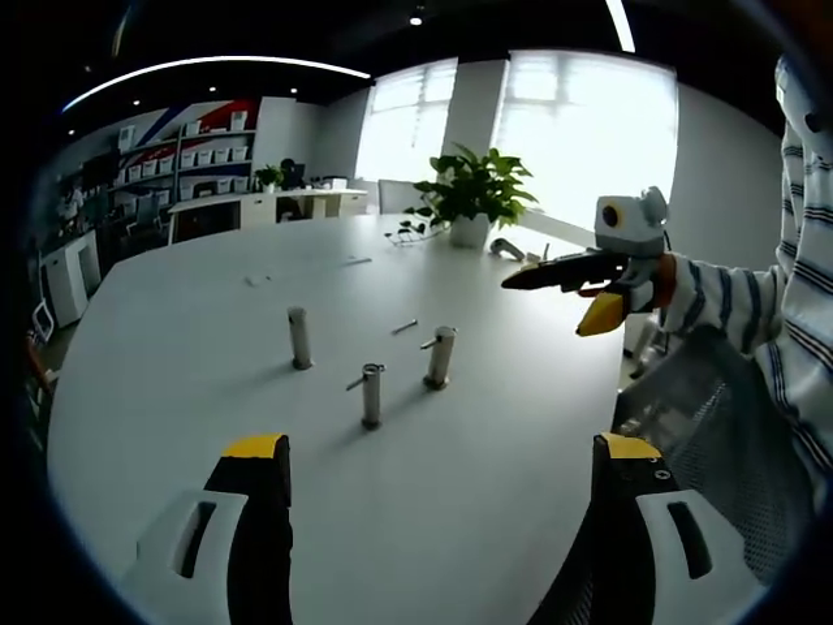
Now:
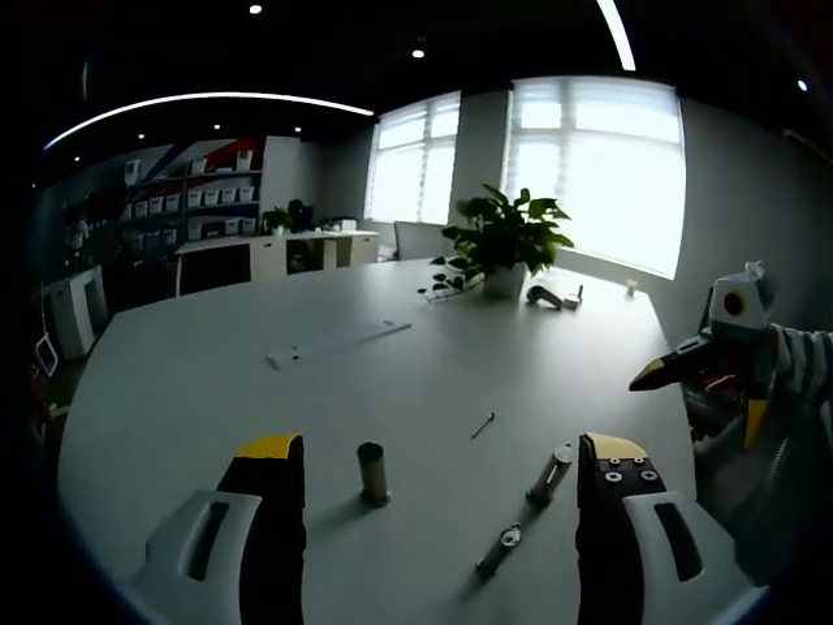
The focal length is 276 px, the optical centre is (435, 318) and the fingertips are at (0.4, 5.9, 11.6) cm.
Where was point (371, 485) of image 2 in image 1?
[296, 345]
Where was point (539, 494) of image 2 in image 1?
[431, 376]
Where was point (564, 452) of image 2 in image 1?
[446, 330]
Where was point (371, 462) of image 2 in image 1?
[296, 322]
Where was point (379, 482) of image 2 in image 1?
[302, 345]
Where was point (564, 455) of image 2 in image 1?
[446, 331]
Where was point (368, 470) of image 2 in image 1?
[294, 328]
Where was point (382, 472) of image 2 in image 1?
[304, 332]
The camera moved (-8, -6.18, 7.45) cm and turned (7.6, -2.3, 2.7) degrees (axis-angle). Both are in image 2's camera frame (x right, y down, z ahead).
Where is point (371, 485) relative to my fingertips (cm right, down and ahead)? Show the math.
In image 1: (296, 345)
Lens distortion: too large to triangulate
Estimated depth ≈ 18.2 cm
Right of the camera ≈ -5.0 cm
Down from the camera ≈ 13.1 cm
Offset = (right, down, depth) - fingertips = (-5.0, 13.1, 18.2) - (0.4, 5.9, 11.6) = (-5.4, 7.2, 6.6) cm
Is that point where the fingertips would close? no
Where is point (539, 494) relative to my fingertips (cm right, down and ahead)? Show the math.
In image 1: (431, 376)
Lens distortion: too large to triangulate
Estimated depth ≈ 19.7 cm
Right of the camera ≈ 9.2 cm
Down from the camera ≈ 15.7 cm
Offset = (right, down, depth) - fingertips = (9.2, 15.7, 19.7) - (0.4, 5.9, 11.6) = (8.8, 9.8, 8.1) cm
Is that point where the fingertips would close? no
